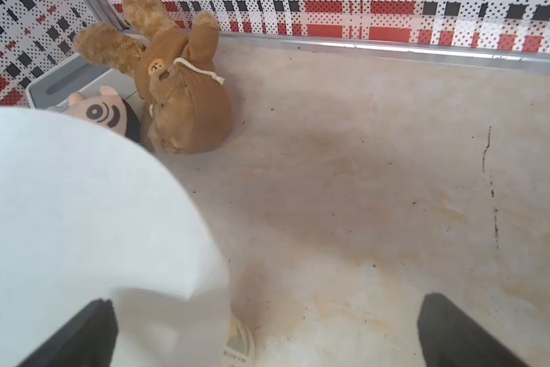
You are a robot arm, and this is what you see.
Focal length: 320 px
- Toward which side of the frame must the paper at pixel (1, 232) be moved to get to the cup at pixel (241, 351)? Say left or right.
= right
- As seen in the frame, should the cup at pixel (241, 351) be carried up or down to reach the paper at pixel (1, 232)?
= up
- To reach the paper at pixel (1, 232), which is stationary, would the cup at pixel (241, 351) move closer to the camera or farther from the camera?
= closer
